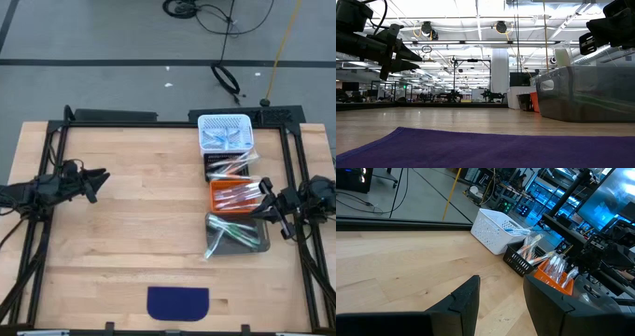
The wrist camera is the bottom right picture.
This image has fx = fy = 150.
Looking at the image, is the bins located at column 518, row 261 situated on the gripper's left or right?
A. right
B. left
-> A
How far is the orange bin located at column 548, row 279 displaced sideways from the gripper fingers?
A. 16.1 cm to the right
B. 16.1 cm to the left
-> A
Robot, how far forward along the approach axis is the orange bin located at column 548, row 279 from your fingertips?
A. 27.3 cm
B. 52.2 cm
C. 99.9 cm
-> A
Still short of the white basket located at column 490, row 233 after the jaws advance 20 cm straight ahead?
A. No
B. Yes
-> B
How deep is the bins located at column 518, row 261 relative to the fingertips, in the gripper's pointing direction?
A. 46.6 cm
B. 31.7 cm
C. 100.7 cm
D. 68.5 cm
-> B
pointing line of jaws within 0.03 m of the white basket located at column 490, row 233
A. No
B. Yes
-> A
